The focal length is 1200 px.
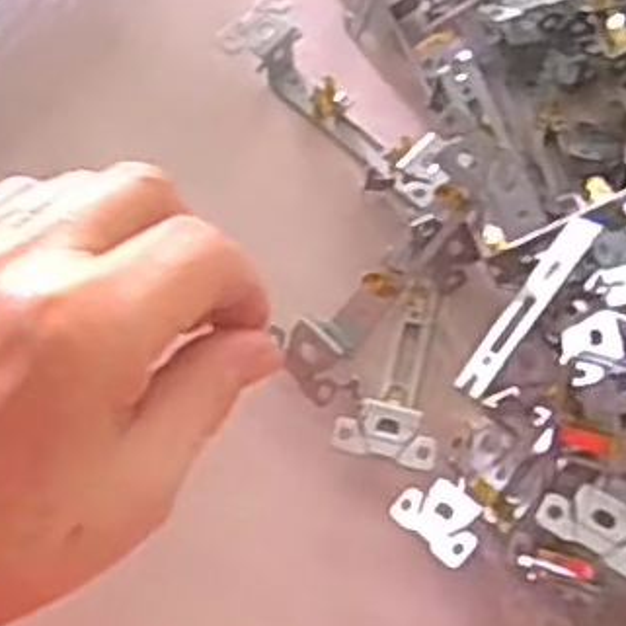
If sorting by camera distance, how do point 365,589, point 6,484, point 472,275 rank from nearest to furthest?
point 6,484, point 365,589, point 472,275

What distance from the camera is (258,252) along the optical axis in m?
0.45

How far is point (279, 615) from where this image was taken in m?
0.39

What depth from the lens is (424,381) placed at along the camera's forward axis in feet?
1.38

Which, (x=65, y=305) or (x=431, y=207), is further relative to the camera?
(x=431, y=207)

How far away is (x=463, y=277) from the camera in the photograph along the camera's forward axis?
43.0 centimetres

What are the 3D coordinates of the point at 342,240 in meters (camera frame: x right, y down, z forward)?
(0.011, -0.027, 0.444)

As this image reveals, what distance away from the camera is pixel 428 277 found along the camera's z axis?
0.43 meters

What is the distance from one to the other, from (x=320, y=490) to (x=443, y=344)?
2.68 inches

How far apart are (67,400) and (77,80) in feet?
0.78

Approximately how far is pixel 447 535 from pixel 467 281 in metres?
0.10

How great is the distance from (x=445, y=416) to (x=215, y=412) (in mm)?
122

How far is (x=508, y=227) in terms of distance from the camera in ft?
1.34

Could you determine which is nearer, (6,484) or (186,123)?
(6,484)

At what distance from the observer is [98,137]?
0.46m

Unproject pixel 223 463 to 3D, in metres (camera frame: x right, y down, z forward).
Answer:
(-0.030, 0.049, 0.403)

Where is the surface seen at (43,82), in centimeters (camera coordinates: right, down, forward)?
(-10.5, -9.0, 46.6)

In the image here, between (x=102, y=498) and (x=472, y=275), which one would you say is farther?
(x=472, y=275)

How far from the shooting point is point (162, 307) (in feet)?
0.92

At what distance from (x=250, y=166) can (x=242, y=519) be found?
13.9 cm

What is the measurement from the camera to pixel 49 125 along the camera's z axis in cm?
46.1

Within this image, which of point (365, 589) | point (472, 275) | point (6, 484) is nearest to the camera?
point (6, 484)

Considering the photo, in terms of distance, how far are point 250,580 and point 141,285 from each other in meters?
0.15
